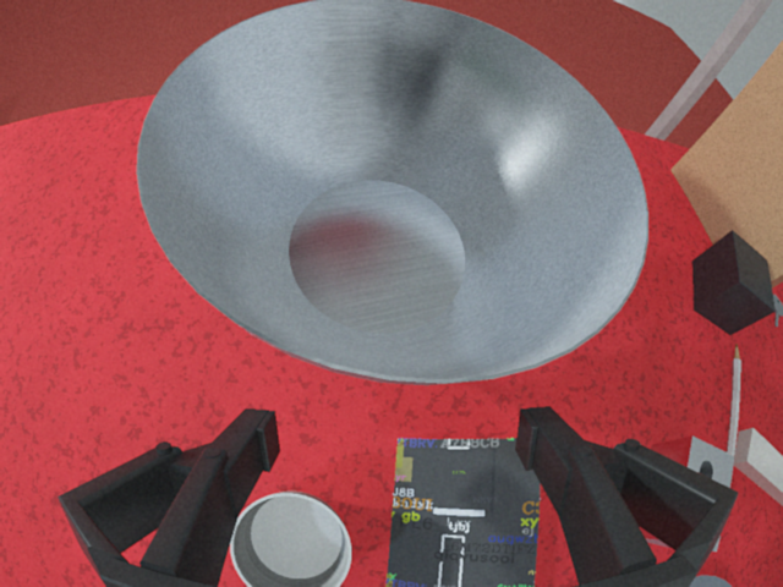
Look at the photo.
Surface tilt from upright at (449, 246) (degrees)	90
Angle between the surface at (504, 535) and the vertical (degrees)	58
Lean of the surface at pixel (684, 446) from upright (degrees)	1
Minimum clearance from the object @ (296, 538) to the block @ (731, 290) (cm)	29.6
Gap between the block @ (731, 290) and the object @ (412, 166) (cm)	16.2
